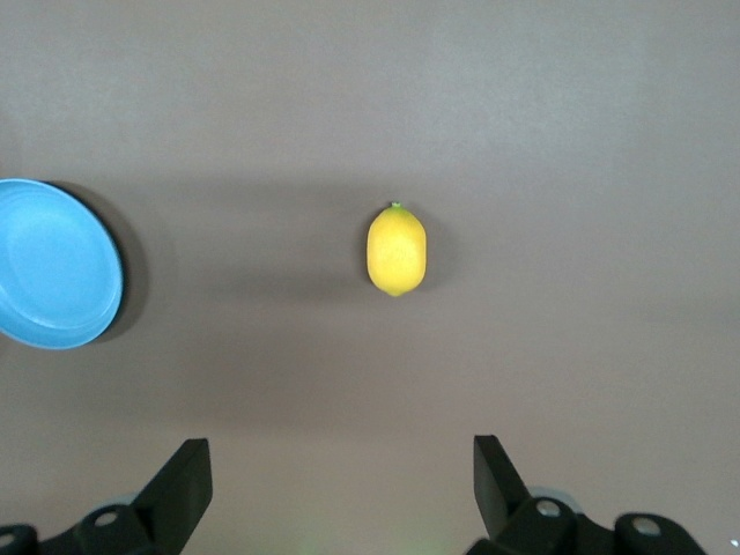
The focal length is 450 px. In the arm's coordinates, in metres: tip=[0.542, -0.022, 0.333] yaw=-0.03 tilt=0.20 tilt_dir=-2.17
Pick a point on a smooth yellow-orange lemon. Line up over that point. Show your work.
Smooth yellow-orange lemon: pixel (397, 236)
Where the gripper would land: (389, 261)
Gap right in the picture ≈ 0.007 m
Gap up in the picture ≈ 0.024 m
Picture right, in the arm's axes = (cos(yaw), sin(yaw)) = (cos(-0.03), sin(-0.03)) = (1.000, -0.030)
Picture up, in the arm's axes = (-sin(yaw), cos(yaw)) = (0.030, 1.000)
Move = gap right × picture right + gap up × picture up = 0.007 × (1.000, -0.030) + 0.024 × (0.030, 1.000) = (0.008, 0.024) m
Target = tip + move = (0.542, -0.022) + (0.008, 0.024) = (0.550, 0.002) m
Distance to move = √(0.008² + 0.024²) = 0.025 m
Already lined up (within 0.02 m)? 0.025 ≥ 0.02, so no
